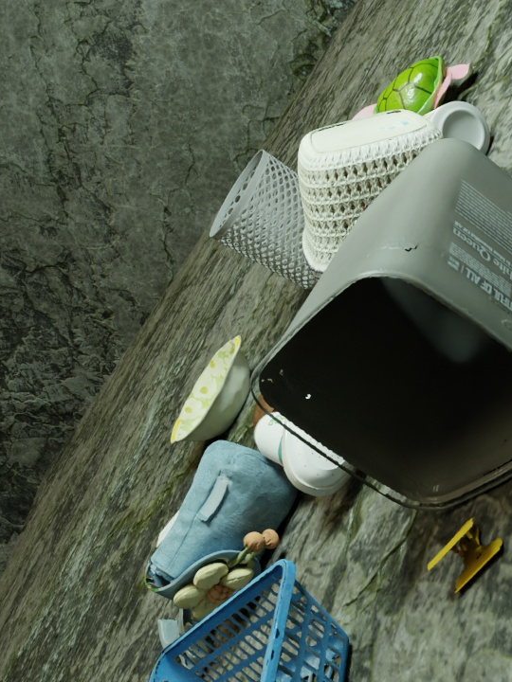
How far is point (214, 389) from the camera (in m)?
1.41
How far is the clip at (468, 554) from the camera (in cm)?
62.7
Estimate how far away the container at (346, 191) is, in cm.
93.6
